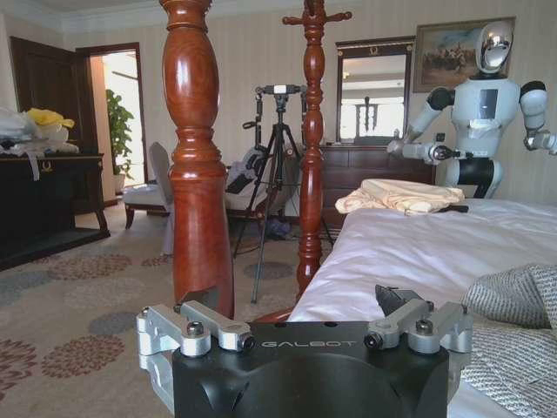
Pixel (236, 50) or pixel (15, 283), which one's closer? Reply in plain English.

It looks like pixel (15, 283) is nearer.

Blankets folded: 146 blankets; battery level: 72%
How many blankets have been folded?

146 blankets have been folded.

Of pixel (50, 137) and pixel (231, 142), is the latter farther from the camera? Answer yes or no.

yes

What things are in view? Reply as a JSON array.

["bed", "wooden bedposts", "humanoid robot", "tripod", "mirror", "dresser", "framed painting", "folded yellowish cloth", "grey textured blanket", "chair", "green plant", "patterned carpet", "black gripper"]

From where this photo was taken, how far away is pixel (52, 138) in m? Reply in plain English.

It's roughly 2.82 m from the lens.

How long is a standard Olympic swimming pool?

A standard Olympic swimming pool is 50 metres long.

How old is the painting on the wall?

I can't tell the painting's age from a photo.

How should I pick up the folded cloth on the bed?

Slide under it and lift it gently from below so that it stays folded.

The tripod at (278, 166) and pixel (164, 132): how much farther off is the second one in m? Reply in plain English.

Close to 1.92 m.

